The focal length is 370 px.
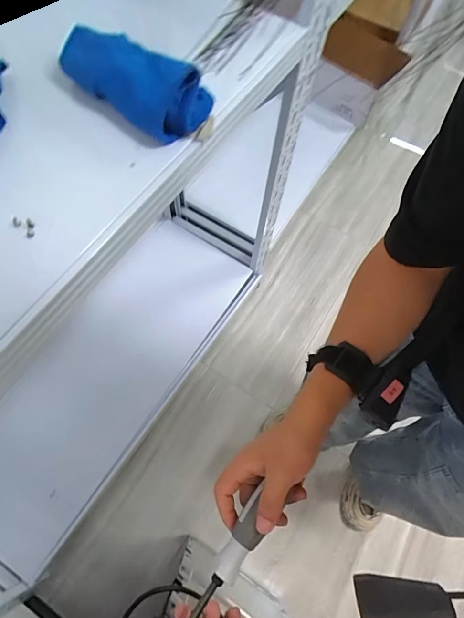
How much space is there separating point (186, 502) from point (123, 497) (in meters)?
0.188

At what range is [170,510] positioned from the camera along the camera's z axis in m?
1.108

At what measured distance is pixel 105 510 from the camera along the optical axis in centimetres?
106.6

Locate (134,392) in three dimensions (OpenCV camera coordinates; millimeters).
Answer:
(-298, 254, 1133)

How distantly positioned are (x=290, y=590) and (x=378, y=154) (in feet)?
5.717

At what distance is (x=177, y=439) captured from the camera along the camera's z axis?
3.932 ft

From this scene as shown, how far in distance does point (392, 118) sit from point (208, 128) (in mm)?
1638

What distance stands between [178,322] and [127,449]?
1.362ft

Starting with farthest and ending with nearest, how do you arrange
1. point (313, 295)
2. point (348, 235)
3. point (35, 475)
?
point (348, 235)
point (313, 295)
point (35, 475)

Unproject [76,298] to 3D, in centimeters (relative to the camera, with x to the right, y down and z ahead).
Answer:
(-18.3, -1.2, 43.8)

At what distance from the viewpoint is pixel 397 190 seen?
5.524 ft

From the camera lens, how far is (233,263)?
128.3 cm

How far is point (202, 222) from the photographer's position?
135.7 cm

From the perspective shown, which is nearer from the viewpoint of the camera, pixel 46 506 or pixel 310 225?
pixel 46 506

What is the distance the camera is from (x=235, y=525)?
0.357 metres

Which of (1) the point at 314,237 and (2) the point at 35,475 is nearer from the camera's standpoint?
(2) the point at 35,475

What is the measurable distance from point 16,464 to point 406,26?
7.229 feet

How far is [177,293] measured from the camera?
1167 millimetres

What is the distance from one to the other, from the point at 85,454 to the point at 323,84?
1.646 meters

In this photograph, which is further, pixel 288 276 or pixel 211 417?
pixel 288 276

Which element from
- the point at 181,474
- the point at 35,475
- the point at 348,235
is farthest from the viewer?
the point at 348,235

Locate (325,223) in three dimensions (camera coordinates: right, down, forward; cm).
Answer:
(39.8, -36.1, 157.5)

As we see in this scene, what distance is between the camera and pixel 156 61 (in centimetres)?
43.9
